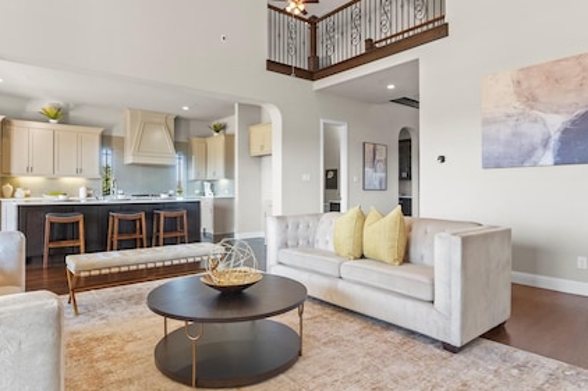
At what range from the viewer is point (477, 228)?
2.78 m

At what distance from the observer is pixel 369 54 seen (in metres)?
5.64

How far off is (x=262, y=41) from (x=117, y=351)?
195 inches

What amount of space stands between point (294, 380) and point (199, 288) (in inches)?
33.2

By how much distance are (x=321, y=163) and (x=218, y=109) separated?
288cm

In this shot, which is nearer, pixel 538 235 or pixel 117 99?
pixel 538 235

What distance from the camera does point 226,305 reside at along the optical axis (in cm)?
218

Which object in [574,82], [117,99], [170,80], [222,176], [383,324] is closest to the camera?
[383,324]

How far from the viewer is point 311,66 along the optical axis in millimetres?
6721

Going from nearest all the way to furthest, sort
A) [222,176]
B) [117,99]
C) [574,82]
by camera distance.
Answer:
1. [574,82]
2. [117,99]
3. [222,176]

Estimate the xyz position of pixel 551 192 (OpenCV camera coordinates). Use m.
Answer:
(2.67, -0.04, 3.91)

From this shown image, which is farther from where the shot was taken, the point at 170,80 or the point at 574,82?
the point at 170,80

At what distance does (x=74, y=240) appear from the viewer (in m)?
5.55

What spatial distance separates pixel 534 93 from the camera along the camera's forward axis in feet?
12.9

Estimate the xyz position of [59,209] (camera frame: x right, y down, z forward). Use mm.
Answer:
(-3497, 195, 5466)

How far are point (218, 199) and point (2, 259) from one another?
5.77 meters

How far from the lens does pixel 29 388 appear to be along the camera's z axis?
3.36ft

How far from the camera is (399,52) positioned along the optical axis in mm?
5276

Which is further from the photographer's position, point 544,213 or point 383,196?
point 383,196

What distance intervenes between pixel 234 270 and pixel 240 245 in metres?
4.20

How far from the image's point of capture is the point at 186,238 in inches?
257

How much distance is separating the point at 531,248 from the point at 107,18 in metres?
5.57

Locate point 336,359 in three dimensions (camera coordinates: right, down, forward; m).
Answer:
(0.26, 1.02, 2.39)
